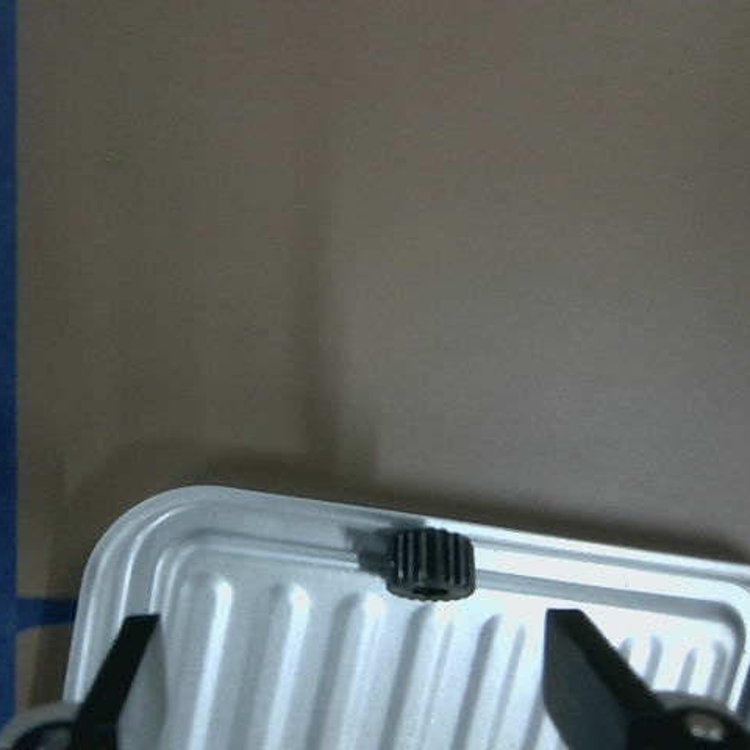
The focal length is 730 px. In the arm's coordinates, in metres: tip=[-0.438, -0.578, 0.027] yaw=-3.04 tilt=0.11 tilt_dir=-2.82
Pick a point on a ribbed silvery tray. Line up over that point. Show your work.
Ribbed silvery tray: pixel (291, 649)
Spot straight below the gripper: (331, 589)
Error right in the picture ≈ -0.011 m
Error up in the picture ≈ -0.016 m
Picture right, in the arm's axes = (cos(yaw), sin(yaw)) = (cos(-3.04), sin(-3.04)) = (-0.995, -0.101)
Picture up, in the arm's axes = (-sin(yaw), cos(yaw)) = (0.101, -0.995)
Move = error right · picture right + error up · picture up = -0.011 · (-0.995, -0.101) + (-0.016) · (0.101, -0.995) = (0.009, 0.017) m
Goal = tip + move = (-0.438, -0.578) + (0.009, 0.017) = (-0.429, -0.561) m
Length of the move = √(0.009² + 0.017²) = 0.019 m
Lined up to begin with (within 0.02 m)? 0.019 < 0.02, so yes
